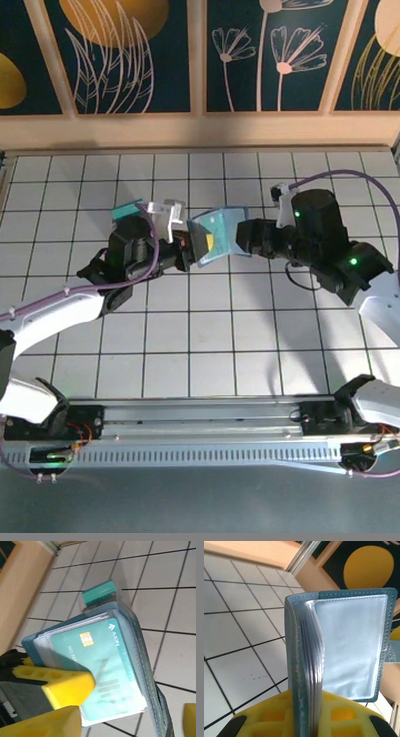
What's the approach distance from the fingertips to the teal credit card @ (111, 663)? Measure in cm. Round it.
7 centimetres in the pointing direction.

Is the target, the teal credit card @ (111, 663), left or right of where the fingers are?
From what I can see, left.

